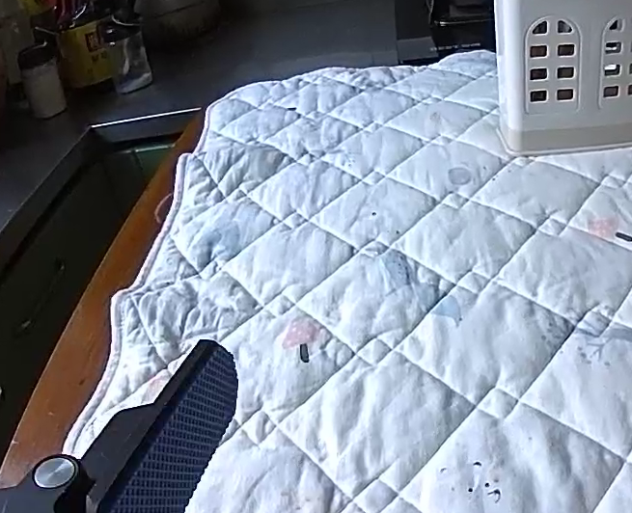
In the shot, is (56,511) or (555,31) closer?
(56,511)

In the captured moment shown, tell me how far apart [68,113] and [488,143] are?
0.683m

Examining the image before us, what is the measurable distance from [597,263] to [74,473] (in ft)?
1.140

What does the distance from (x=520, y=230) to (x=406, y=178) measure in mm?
121

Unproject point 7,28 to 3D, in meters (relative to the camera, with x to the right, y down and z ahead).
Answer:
(-0.562, -0.361, 0.885)

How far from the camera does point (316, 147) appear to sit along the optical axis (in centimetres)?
56.2

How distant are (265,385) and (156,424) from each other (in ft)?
0.809

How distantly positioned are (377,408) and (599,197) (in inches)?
9.47

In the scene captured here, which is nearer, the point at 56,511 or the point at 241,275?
the point at 56,511

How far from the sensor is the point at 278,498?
10.78 inches

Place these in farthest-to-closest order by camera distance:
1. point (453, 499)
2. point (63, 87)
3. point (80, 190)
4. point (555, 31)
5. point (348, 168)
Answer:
1. point (63, 87)
2. point (80, 190)
3. point (348, 168)
4. point (555, 31)
5. point (453, 499)

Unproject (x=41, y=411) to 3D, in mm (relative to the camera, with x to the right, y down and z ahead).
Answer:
(-189, 106, 363)

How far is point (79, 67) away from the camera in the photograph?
0.894m

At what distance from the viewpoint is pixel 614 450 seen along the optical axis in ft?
0.811

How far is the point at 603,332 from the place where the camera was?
309 millimetres

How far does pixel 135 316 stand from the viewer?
1.281 ft

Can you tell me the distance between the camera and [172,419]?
0.096 metres

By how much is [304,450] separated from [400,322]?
0.102m

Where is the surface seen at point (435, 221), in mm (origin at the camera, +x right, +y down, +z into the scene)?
(87, -26, 427)

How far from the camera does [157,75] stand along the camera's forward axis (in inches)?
36.88

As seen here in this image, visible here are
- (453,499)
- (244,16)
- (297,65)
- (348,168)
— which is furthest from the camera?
(244,16)

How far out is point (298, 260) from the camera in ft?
1.390

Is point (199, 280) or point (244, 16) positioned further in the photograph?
point (244, 16)
